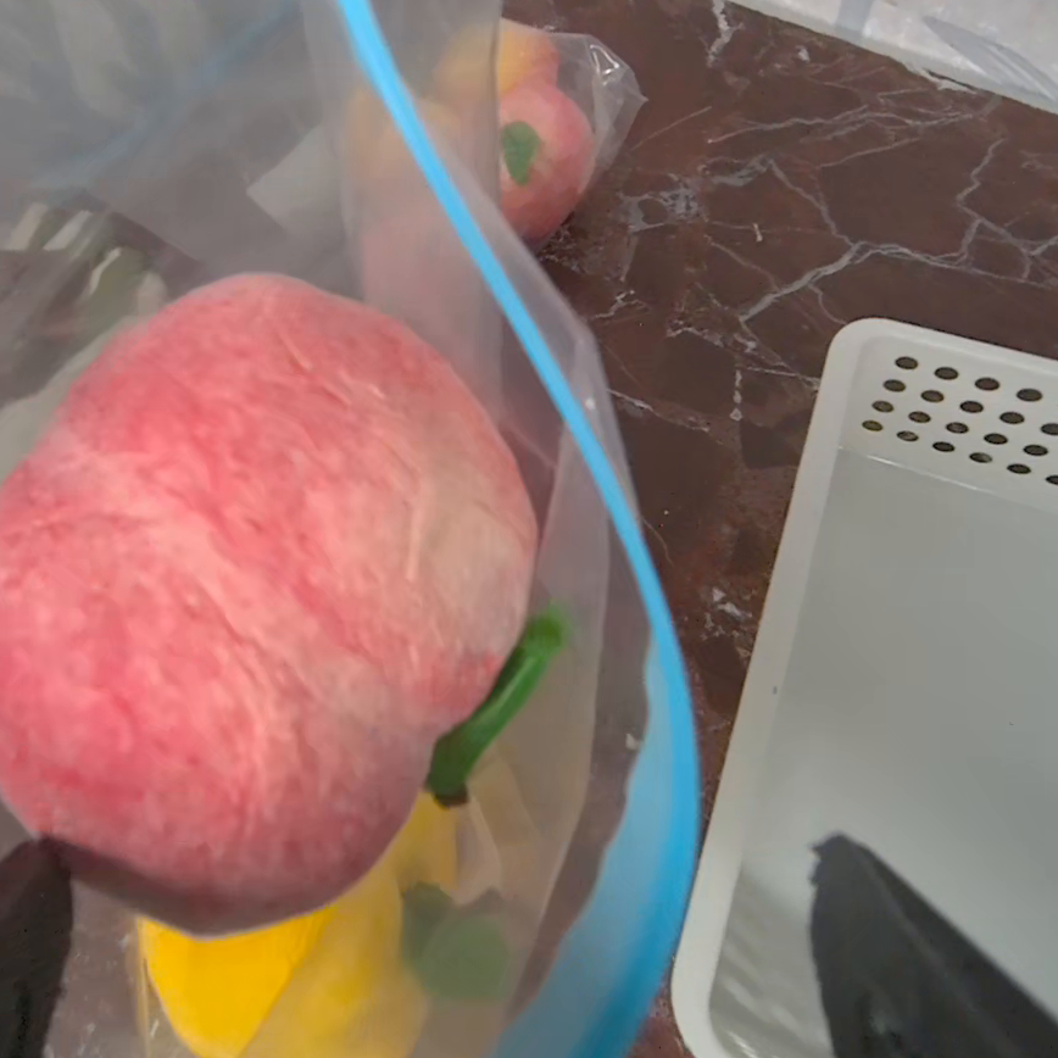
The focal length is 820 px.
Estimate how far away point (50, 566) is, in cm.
9.4
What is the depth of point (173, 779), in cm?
8.9
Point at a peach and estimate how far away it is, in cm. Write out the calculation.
Pixel: (244, 572)
Edges: (23, 462), (446, 730)
Apparent size = sqrt((446 - 23)**2 + (730 - 462)**2) = 501 px
Actual size ~ 6.1 cm
Depth = focal length * actual size / apparent size = 820 * 6.1 / 501 = 10.0 cm
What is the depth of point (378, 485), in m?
0.101
